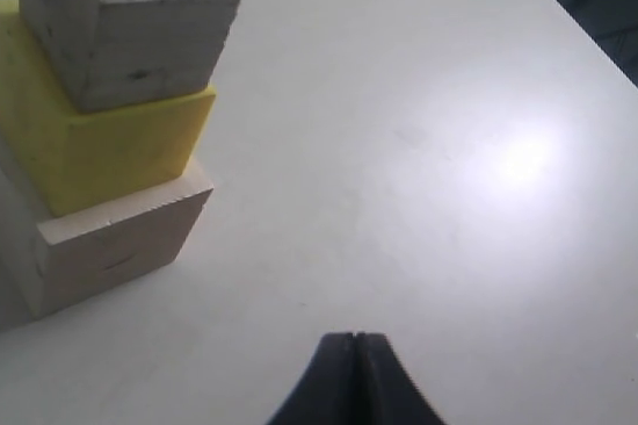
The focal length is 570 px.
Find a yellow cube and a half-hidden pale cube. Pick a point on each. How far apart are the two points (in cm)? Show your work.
Yellow cube: pixel (84, 161), depth ≈ 21.5 cm
Half-hidden pale cube: pixel (130, 37), depth ≈ 17.7 cm
Difference across the image ≈ 4.7 cm
Depth difference = 21.5 − 17.7 = 3.8 cm
Distance = √(difference across the image² + depth difference²) = √(4.7² + 3.8²) = 6.0 cm
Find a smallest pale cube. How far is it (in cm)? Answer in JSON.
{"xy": [66, 260], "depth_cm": 24.9}
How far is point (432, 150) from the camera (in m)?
0.518
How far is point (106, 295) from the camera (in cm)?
31.2
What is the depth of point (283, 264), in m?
0.378
